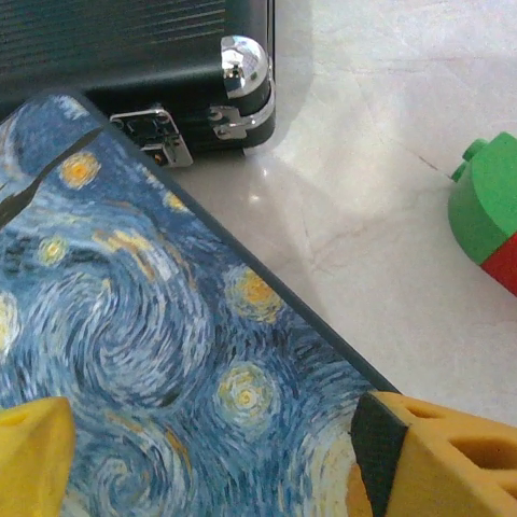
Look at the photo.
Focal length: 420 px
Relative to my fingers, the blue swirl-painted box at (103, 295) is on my left.
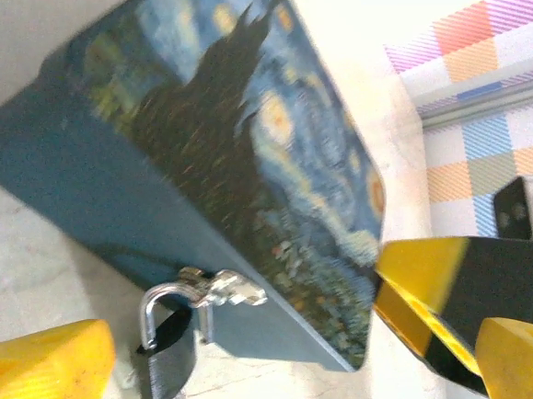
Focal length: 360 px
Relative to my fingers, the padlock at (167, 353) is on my left.
